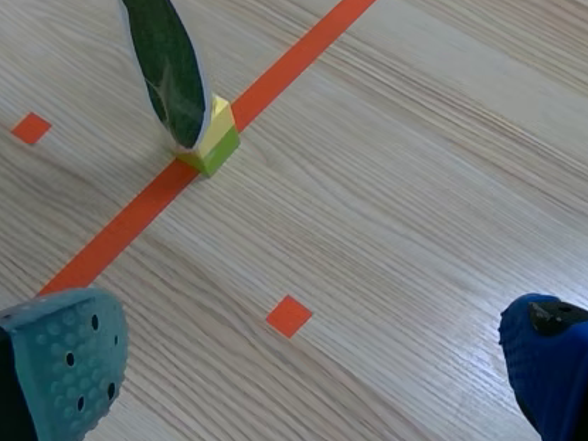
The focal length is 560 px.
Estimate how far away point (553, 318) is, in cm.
10.3
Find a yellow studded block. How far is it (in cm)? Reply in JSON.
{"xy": [220, 142], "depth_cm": 34.0}
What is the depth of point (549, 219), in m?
0.342
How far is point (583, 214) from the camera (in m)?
0.344
